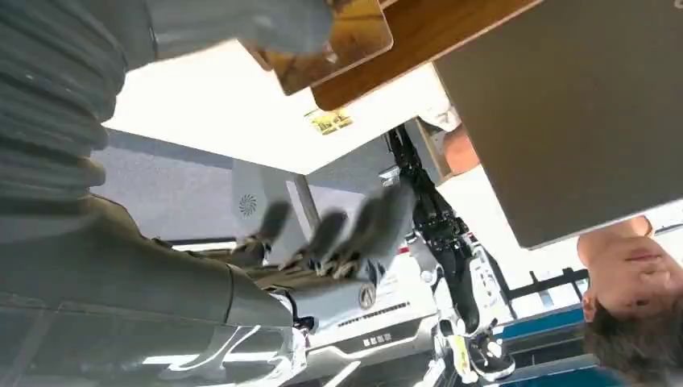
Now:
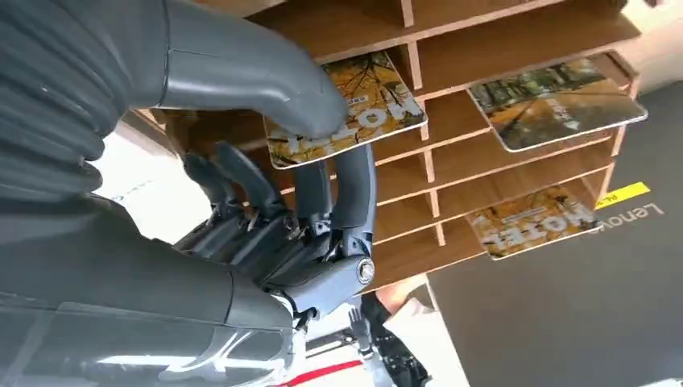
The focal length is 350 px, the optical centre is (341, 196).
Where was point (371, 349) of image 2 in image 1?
[415, 234]
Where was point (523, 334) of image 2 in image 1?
[571, 146]
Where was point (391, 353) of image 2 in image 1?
[434, 237]
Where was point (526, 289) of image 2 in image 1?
[578, 95]
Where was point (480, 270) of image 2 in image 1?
[518, 85]
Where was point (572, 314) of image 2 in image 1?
[640, 113]
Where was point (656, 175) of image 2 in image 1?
out of view
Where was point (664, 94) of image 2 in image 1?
out of view
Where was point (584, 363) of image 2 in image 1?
[651, 165]
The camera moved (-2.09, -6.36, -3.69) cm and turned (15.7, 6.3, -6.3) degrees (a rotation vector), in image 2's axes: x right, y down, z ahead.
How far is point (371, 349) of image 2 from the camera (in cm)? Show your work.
Match in image 1: (415, 234)
Lens distortion: small
Corrected for the turn = (415, 234) rotated by (-15.7, -6.3, 6.3) degrees = (369, 341)
Shift in y = 341 - 349 = -8 px, too small to triangulate
Estimated depth: about 189.8 cm
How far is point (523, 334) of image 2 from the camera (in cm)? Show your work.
Match in image 1: (571, 146)
Lens distortion: small
Corrected for the turn = (571, 146) rotated by (-15.7, -6.3, 6.3) degrees = (520, 265)
Shift in y = 265 - 334 = -69 px
Pixels from centre = 265 - 196 = 69 px
Depth = (focal length * move down - pixels from centre * move ahead) / shift = (350 * (-6.36) - 69 * (-3.69)) / (-69) = (-2226 - (-254.61)) / (-69) = -1971.39 / (-69) = 28.6 cm
